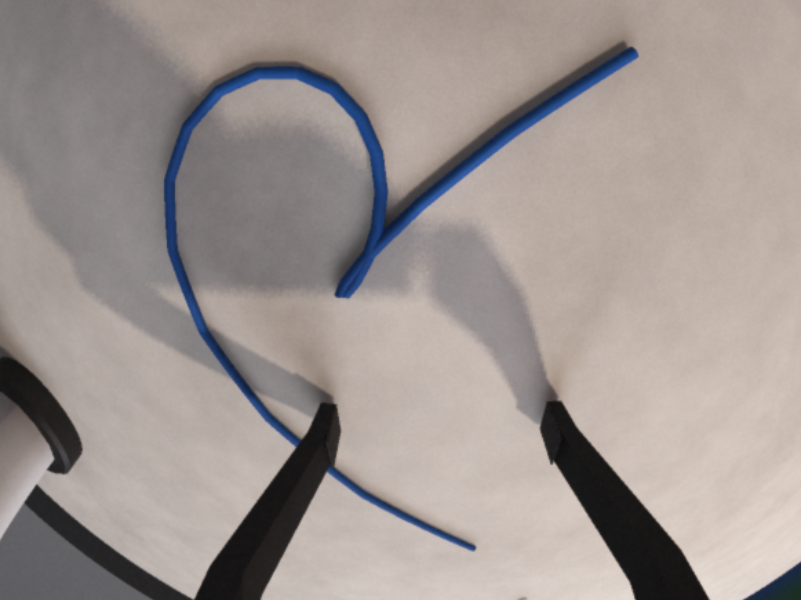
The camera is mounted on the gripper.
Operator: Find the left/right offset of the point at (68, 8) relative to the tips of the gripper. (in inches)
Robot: Left: 6 inches
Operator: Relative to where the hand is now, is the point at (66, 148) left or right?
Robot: Left
